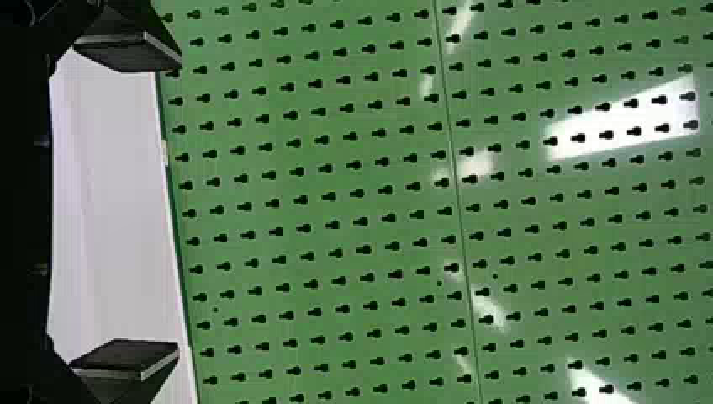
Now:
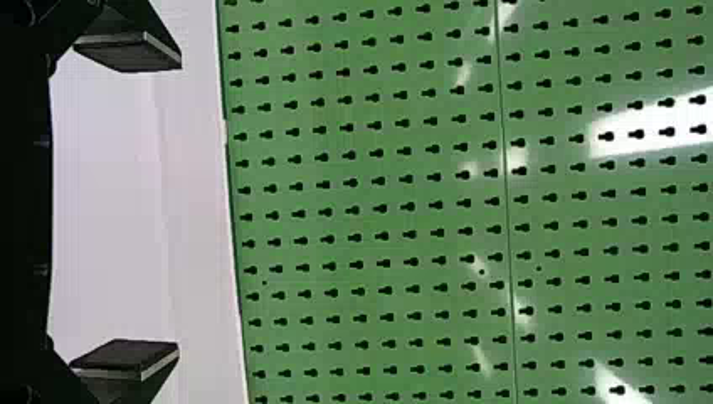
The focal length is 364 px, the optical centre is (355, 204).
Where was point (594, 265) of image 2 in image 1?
[547, 269]
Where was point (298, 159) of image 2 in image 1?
[244, 178]
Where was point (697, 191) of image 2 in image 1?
[637, 190]
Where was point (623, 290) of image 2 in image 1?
[577, 293]
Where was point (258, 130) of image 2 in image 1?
[201, 150]
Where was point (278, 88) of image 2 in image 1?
[220, 105]
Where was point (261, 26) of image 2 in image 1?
[199, 42]
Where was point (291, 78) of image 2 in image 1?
[233, 95]
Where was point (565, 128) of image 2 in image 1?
[511, 135]
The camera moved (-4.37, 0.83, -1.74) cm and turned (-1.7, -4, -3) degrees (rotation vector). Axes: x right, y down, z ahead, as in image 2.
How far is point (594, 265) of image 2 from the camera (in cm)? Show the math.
Same point in image 1: (547, 269)
Lens distortion: small
Corrected for the turn = (547, 269) rotated by (1.7, 4, 3) degrees = (576, 271)
Parallax in x = 576 − 594 = -18 px
Pixels from centre = 576 − 355 = 221 px
Depth = (focal length × move right − pixels from centre × move ahead) / parallax = (364 × (-4.37) − 221 × (-1.74)) / (-18) = (-1590.68 − (-384.54)) / (-18) = -1206.14 / (-18) = 67.0 cm
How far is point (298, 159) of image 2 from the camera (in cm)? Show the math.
Same point in image 1: (244, 178)
Lens distortion: small
Corrected for the turn = (244, 178) rotated by (1.7, 4, 3) degrees = (273, 163)
Parallax in x = 273 − 298 = -25 px
Pixels from centre = 273 − 355 = -82 px
Depth = (focal length × move right − pixels from centre × move ahead) / parallax = (364 × (-4.37) − (-82) × (-1.74)) / (-25) = (-1590.68 − 142.68) / (-25) = -1733.36 / (-25) = 69.3 cm
